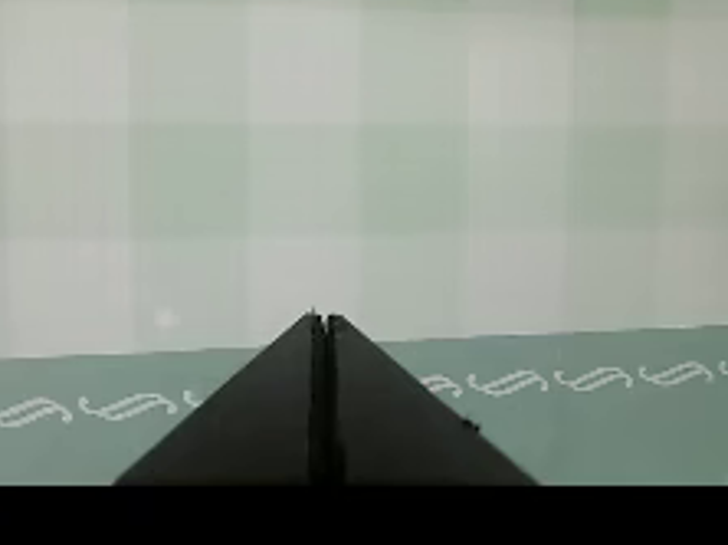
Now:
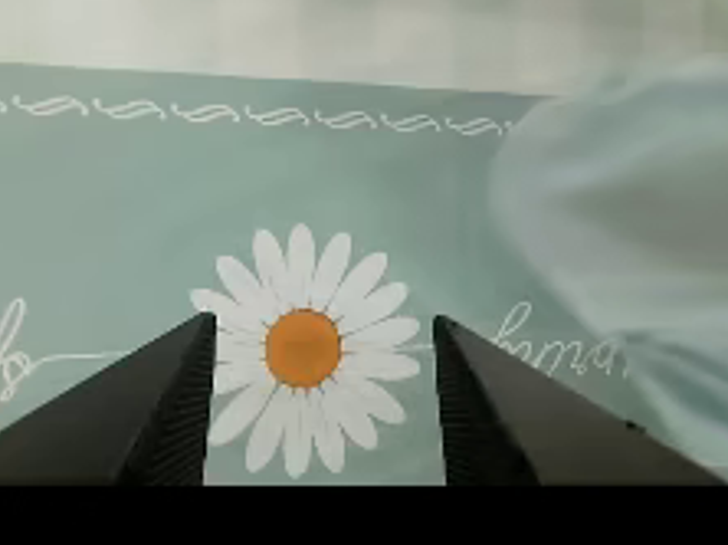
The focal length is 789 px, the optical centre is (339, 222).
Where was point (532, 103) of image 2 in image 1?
[675, 341]
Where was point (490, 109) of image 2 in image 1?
[616, 355]
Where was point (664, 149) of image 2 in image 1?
out of view
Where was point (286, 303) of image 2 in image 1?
out of view
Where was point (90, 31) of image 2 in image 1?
[74, 305]
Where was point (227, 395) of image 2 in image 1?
out of view
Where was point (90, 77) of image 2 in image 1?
[76, 367]
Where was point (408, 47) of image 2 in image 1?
[508, 282]
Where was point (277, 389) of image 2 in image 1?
out of view
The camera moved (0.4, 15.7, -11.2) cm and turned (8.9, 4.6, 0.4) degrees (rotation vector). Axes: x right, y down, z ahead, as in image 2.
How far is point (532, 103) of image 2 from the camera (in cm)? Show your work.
In image 1: (675, 341)
Lens distortion: small
With the camera's turn undone = (675, 341) rotated by (-8.9, -4.6, -0.4) degrees = (614, 463)
Parallax in y = 463 - 103 = 360 px
Pixels from centre = 463 - 222 = 241 px
Depth = (focal length · move down - pixels from centre · move ahead) / parallax = (789 · 15.7 - 241 · (-11.2)) / 360 = (12387.3 - (-2699.2)) / 360 = 15086.5 / 360 = 41.9 cm
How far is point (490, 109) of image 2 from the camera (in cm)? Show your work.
In image 1: (616, 355)
Lens distortion: small
With the camera's turn undone = (616, 355) rotated by (-8.9, -4.6, -0.4) degrees = (557, 479)
Parallax in y = 479 - 109 = 370 px
Pixels from centre = 479 - 222 = 257 px
Depth = (focal length · move down - pixels from centre · move ahead) / parallax = (789 · 15.7 - 257 · (-11.2)) / 370 = (12387.3 - (-2878.4)) / 370 = 15265.7 / 370 = 41.3 cm
